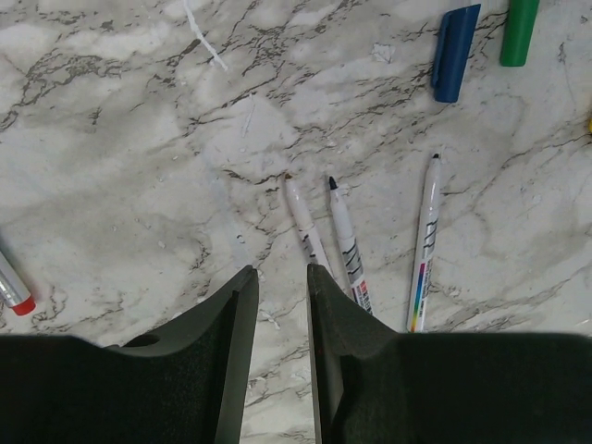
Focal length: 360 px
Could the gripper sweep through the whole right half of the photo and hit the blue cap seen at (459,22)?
yes

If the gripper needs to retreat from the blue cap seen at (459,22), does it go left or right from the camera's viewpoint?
left

